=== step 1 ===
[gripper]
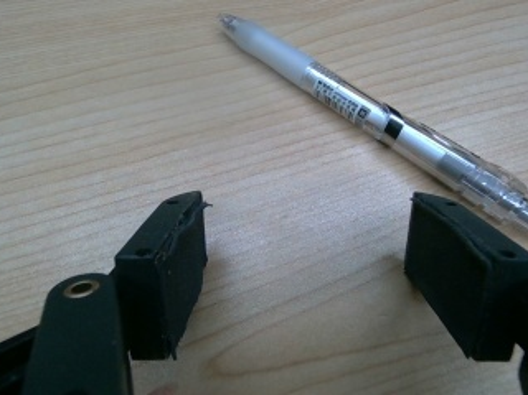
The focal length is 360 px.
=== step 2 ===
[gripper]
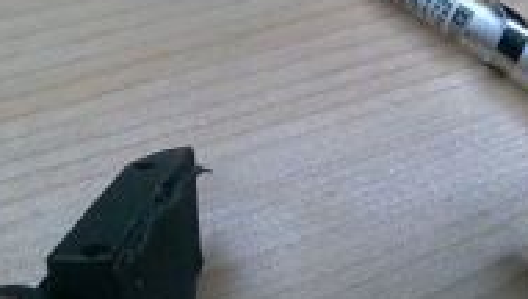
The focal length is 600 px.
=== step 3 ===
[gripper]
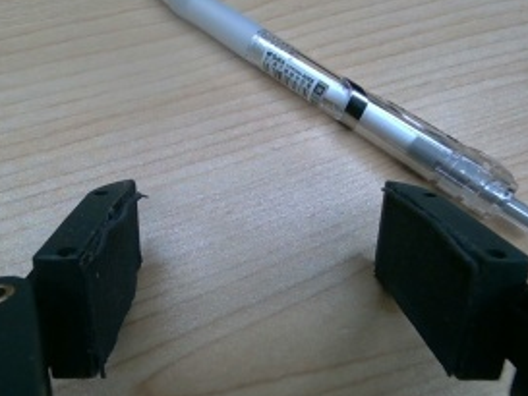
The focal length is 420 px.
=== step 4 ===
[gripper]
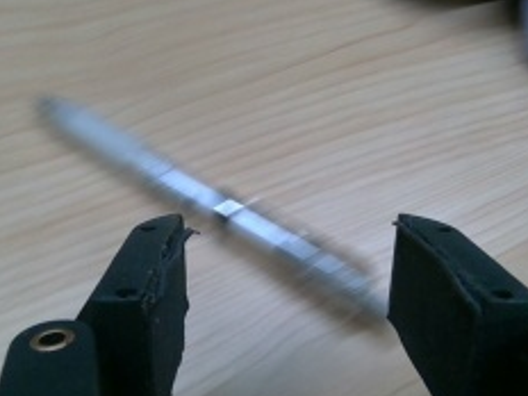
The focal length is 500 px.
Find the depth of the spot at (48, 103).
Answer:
189 millimeters
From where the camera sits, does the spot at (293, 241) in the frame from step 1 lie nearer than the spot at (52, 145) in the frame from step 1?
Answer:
Yes
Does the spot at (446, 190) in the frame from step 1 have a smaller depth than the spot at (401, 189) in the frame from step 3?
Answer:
No
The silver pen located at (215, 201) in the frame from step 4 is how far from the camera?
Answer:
151 millimeters
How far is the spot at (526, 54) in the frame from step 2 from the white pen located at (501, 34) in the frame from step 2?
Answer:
6 millimeters
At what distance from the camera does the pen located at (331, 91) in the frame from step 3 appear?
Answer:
127 millimeters
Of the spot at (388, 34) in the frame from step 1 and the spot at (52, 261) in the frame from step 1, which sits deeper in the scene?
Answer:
The spot at (388, 34) in the frame from step 1
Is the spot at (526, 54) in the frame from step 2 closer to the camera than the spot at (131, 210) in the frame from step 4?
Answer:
Yes
